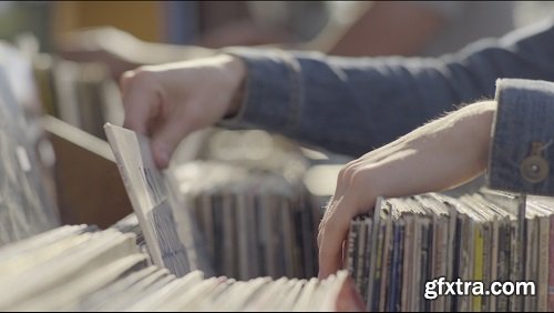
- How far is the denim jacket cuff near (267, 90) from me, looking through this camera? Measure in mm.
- The denim jacket cuff near (267, 90) sits about 1926 millimetres away.
